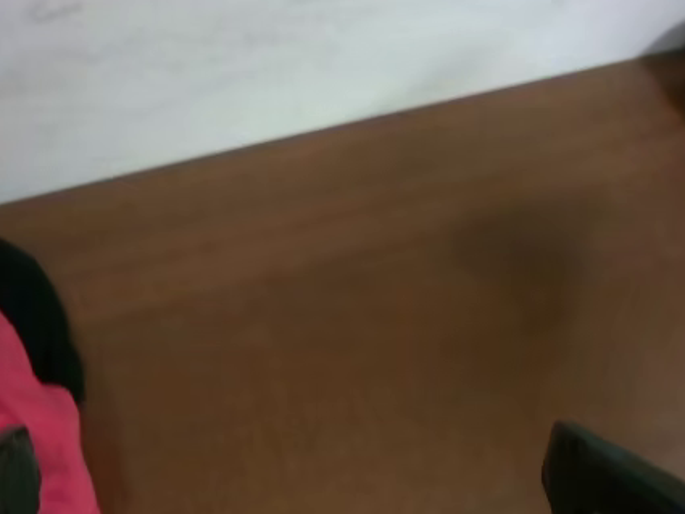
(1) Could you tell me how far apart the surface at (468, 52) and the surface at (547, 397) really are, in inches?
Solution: 13.3 in
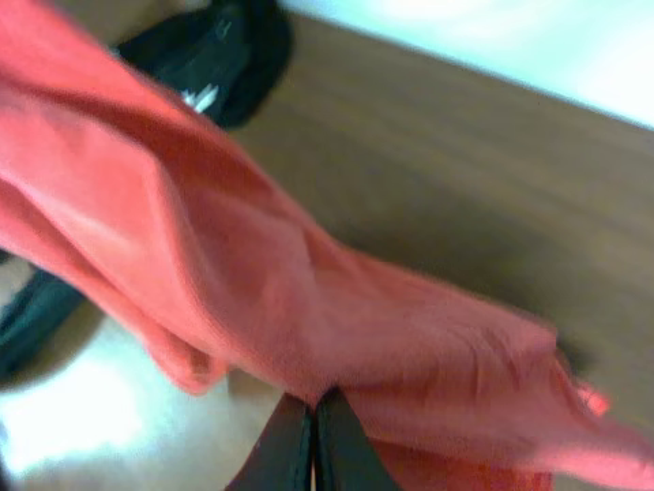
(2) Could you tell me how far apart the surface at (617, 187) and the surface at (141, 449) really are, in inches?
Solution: 21.2 in
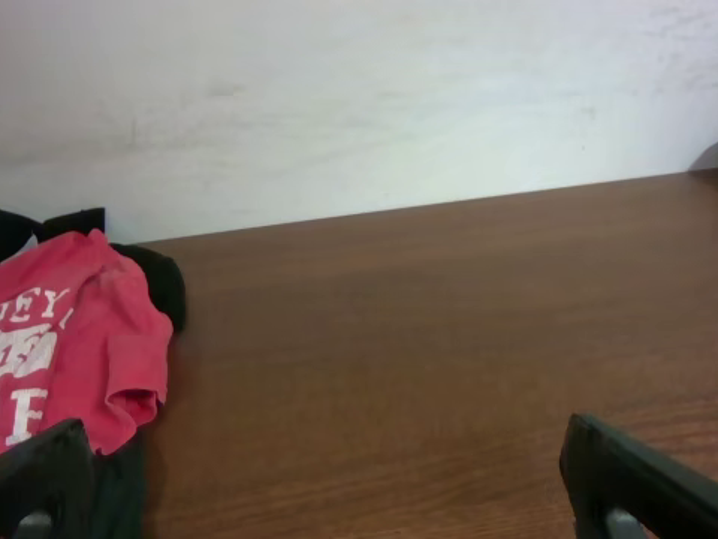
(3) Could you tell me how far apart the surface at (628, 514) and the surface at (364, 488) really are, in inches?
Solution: 8.8 in
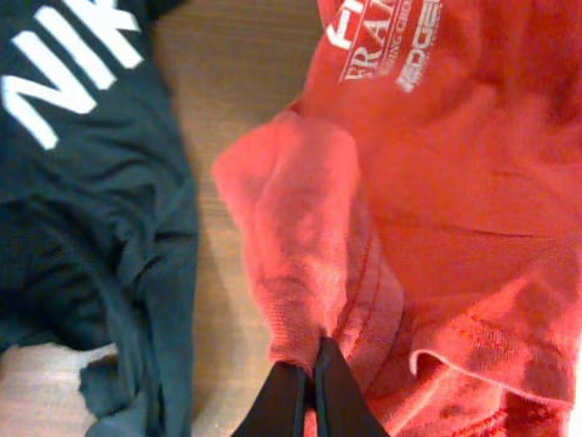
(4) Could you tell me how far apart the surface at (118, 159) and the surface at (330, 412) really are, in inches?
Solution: 14.1 in
